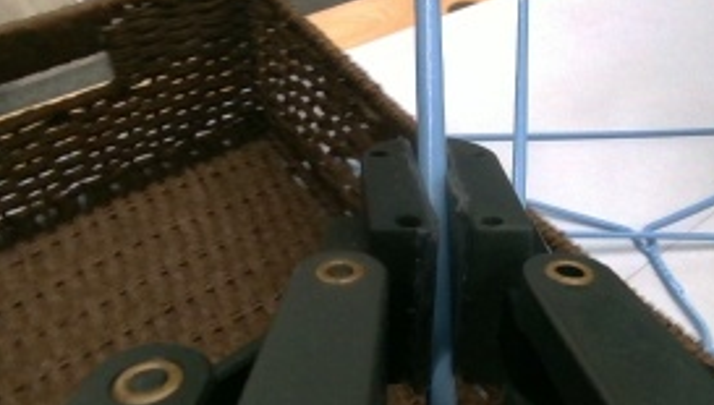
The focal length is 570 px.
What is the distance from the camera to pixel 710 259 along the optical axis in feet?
1.141

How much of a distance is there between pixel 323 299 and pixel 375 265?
1.1 cm

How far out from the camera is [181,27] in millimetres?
348

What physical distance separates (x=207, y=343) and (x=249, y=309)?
29 mm

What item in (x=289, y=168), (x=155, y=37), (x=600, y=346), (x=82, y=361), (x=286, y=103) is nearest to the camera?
(x=600, y=346)

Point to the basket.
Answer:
[92, 69]

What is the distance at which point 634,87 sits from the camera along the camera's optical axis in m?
0.474

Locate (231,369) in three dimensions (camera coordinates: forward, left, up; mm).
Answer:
(74, 16, -22)

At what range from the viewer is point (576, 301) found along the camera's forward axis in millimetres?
71

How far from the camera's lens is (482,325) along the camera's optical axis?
0.087m

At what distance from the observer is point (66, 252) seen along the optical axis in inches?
13.38

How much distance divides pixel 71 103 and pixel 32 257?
0.305 ft

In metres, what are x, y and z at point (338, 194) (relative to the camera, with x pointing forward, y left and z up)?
(0.343, 0.010, 0.004)

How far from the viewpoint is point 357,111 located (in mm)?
294

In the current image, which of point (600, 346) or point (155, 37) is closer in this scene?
point (600, 346)

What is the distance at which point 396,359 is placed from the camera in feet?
0.295

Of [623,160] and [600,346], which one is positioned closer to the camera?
[600,346]

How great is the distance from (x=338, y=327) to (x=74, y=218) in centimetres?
33.8
